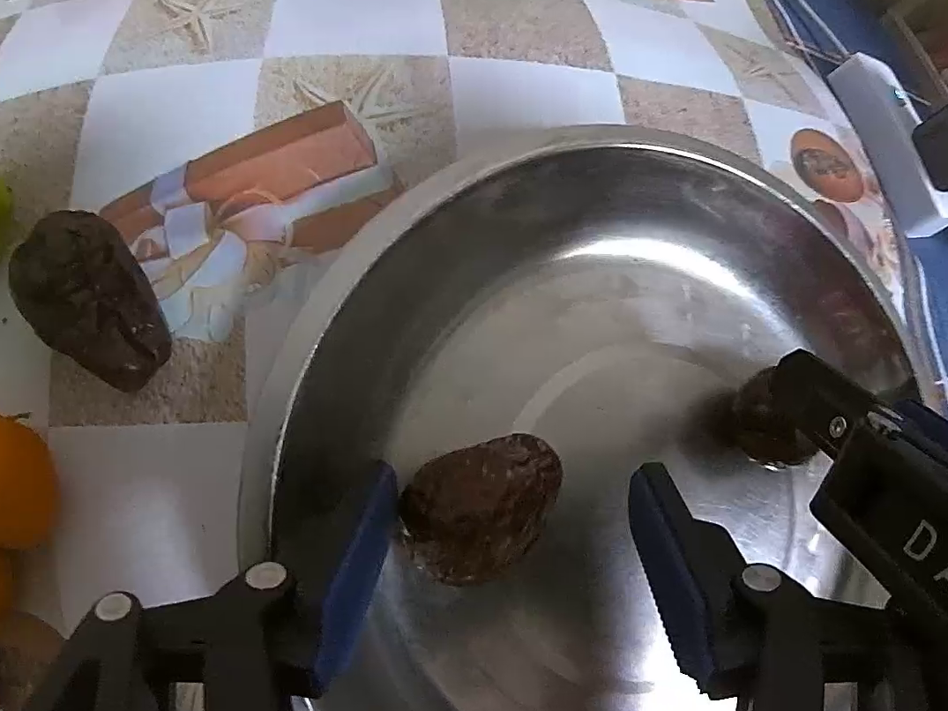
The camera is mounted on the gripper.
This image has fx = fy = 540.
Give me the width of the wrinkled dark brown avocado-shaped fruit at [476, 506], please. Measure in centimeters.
Approximately 4 cm.
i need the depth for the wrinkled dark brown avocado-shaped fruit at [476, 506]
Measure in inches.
Approximately 5 in.
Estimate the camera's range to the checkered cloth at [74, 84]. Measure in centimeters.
Approximately 14 cm.
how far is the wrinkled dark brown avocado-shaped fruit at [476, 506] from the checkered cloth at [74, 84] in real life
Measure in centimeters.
Approximately 20 cm.
